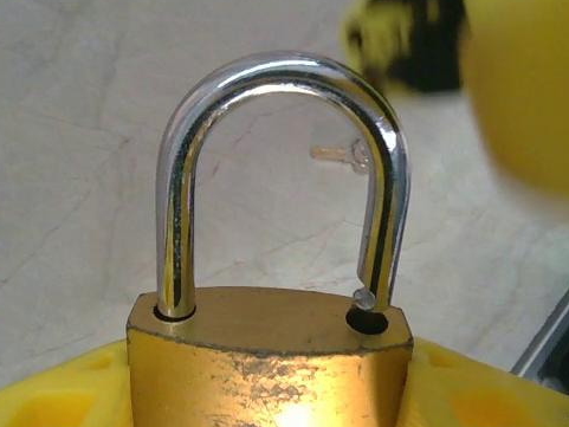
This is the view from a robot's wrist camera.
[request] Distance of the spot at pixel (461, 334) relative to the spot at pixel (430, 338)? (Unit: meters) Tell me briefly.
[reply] Straight-line distance, the spot at pixel (430, 338) to the spot at pixel (461, 334): 0.027 m.
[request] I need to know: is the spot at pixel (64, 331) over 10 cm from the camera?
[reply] yep
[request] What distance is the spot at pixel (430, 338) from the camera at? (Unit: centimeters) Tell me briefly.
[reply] The depth of the spot at pixel (430, 338) is 31.5 cm.
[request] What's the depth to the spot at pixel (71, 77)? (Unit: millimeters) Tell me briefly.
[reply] The camera is separated from the spot at pixel (71, 77) by 252 mm.
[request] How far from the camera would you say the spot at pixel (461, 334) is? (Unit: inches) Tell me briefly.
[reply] The range from the camera to the spot at pixel (461, 334) is 12.8 in.
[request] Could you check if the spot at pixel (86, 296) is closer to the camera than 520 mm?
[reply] yep
